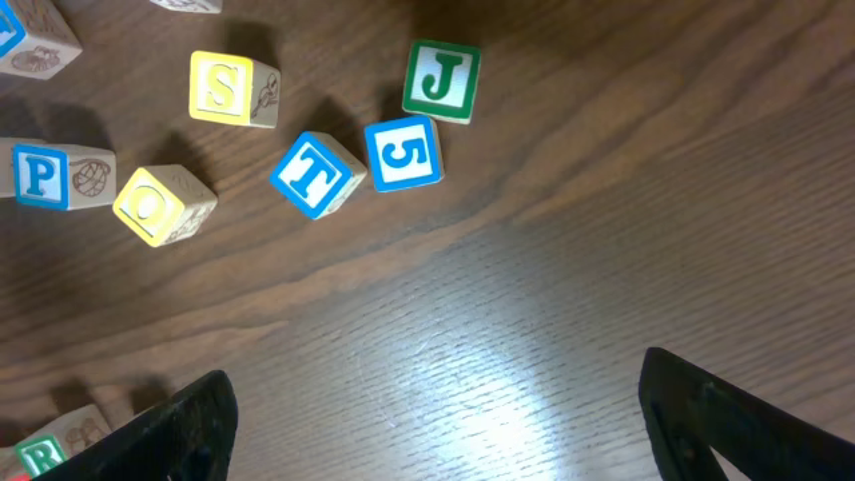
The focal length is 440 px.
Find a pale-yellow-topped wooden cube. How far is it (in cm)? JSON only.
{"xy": [164, 205], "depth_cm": 21.1}
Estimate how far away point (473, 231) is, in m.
0.226
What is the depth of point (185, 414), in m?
0.078
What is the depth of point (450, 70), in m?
0.183
